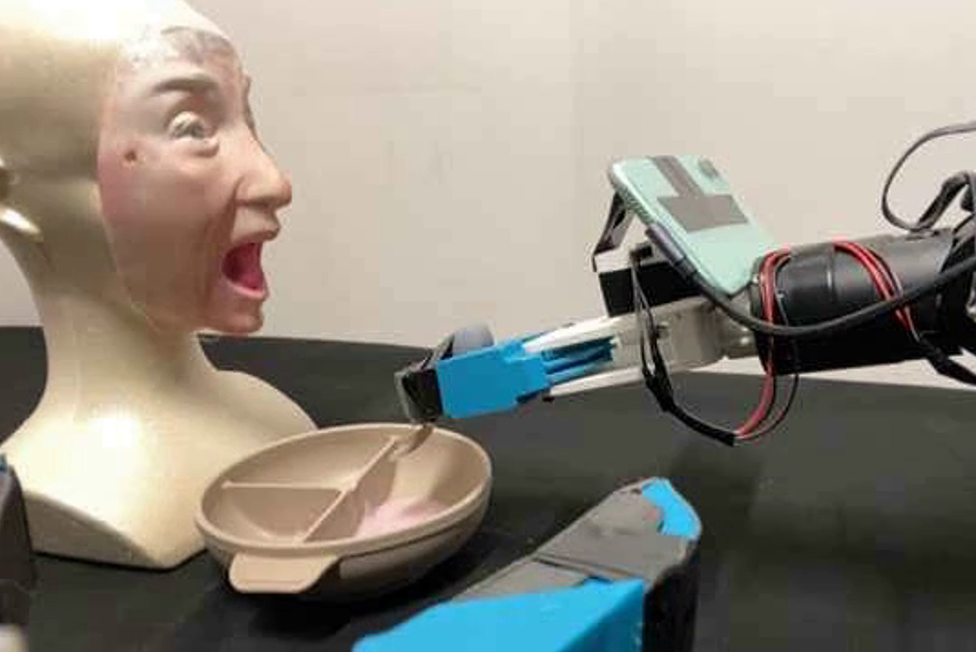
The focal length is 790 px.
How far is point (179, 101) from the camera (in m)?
0.432
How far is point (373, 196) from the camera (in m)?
0.794
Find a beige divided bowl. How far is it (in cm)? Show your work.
Pixel: (292, 519)
Edges: (199, 508), (486, 508)
Span in pixels = 486 - 199 = 287 px
Real span ~ 16.3 cm
Depth = focal length * real span / span in pixels = 790 * 16.3 / 287 = 44.9 cm
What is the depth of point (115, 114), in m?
0.423
